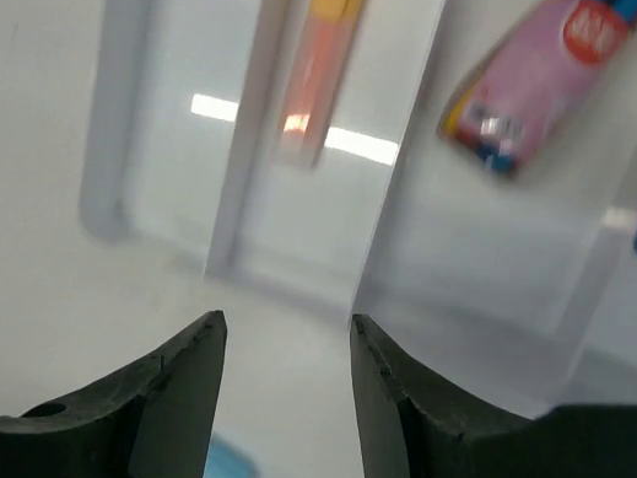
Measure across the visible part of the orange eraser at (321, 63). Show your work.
Actual size ≈ 2.5 cm
Opposite edges: (296, 56), (343, 70)
Size in the image = √((343 - 296)² + (70 - 56)²) = 49 px
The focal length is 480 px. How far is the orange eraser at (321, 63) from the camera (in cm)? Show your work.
Depth = focal length × actual size / size in the image = 480 × 2.5 / 49 = 24.5 cm
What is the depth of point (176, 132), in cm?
27.3
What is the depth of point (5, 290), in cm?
33.4
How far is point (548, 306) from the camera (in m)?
0.24
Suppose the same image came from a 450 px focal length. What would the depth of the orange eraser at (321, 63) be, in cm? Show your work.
Depth = focal length × actual size / size in the image = 450 × 2.5 / 49 = 23.0 cm
